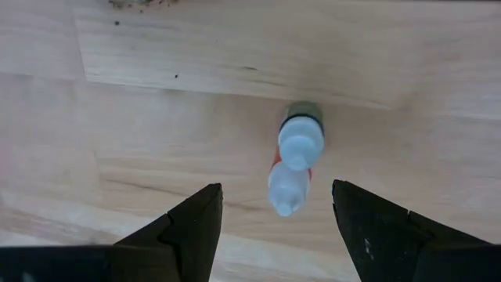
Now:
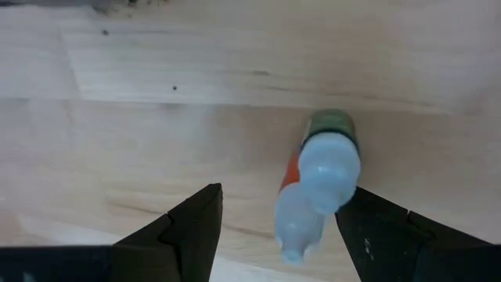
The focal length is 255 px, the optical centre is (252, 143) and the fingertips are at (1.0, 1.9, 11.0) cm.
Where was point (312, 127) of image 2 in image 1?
[289, 113]
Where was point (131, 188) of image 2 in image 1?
[126, 165]
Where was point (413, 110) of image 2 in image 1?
[365, 105]
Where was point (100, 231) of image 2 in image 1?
[90, 206]
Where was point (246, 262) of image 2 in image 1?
[228, 232]
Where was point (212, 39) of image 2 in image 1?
[212, 38]
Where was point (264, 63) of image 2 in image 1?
[254, 60]
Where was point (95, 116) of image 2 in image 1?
[97, 96]
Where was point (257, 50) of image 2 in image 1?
[248, 50]
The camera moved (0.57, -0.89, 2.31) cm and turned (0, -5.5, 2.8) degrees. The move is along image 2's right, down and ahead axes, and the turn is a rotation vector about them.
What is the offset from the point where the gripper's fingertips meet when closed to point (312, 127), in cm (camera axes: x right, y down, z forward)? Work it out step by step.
Match in image 1: (289, 113)
Lens distortion: small
With the camera's turn undone = (289, 113) rotated by (0, 5.5, -2.8) degrees = (313, 110)
Shift in y = 110 - 127 = -17 px
Pixels from centre = 110 - 143 = -33 px
Depth = (focal length * move down - pixels from centre * move ahead) / shift = (255 * (-0.89) - (-33) * 2.31) / (-17) = (-226.95 - (-76.23)) / (-17) = -150.72 / (-17) = 8.9 cm
Right of the camera = (x - centre x) * depth / focal length = (312 - 252) * 8.9 / 255 = 2.1 cm
Down from the camera = (y - centre y) * depth / focal length = (127 - 143) * 8.9 / 255 = -0.6 cm
Offset = (right, down, depth) - fingertips = (2.1, -0.6, 8.9) - (1.0, 1.9, 11.0) = (1.1, -2.5, -2.1) cm
Would the fingertips close on that exact spot? no
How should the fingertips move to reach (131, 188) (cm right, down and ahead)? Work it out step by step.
Match in image 1: (126, 165)
Lens distortion: small
With the camera's turn undone = (126, 165) rotated by (0, 5.5, -2.8) degrees = (156, 169)
Shift in x = 156 - 131 = 25 px
Pixels from centre = 156 - 252 = -96 px
Depth = (focal length * move right - pixels from centre * move ahead) / shift = (255 * 0.57 - (-96) * 2.31) / 25 = (145.35 - (-221.76)) / 25 = 367.11 / 25 = 14.7 cm
Right of the camera = (x - centre x) * depth / focal length = (131 - 252) * 14.7 / 255 = -7.0 cm
Down from the camera = (y - centre y) * depth / focal length = (188 - 143) * 14.7 / 255 = 2.6 cm
Offset = (right, down, depth) - fingertips = (-7.0, 2.6, 14.7) - (1.0, 1.9, 11.0) = (-8.0, 0.7, 3.7) cm
Would the fingertips close on that exact spot? no
